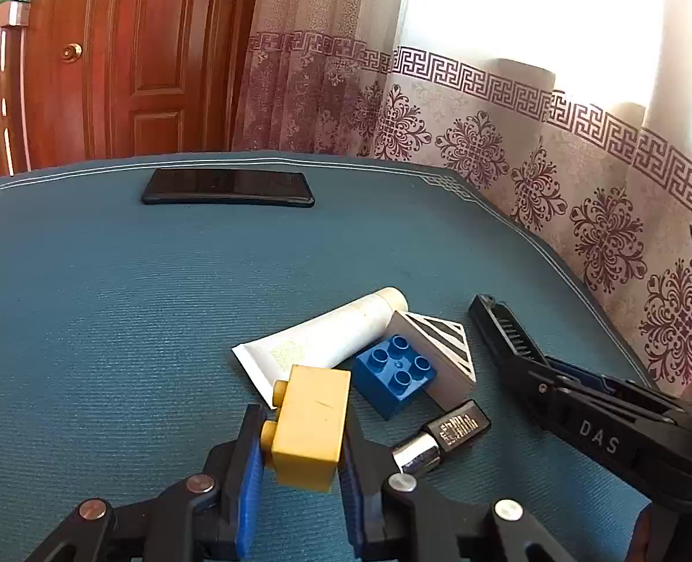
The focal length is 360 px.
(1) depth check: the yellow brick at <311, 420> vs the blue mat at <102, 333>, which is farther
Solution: The blue mat
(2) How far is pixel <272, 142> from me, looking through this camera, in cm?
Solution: 78.6 centimeters
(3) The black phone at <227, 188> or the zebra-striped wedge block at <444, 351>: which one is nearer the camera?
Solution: The zebra-striped wedge block
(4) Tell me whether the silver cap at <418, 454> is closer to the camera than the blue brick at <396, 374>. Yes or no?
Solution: Yes
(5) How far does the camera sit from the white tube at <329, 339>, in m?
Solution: 0.178 meters
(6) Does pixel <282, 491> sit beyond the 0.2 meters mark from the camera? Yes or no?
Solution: No
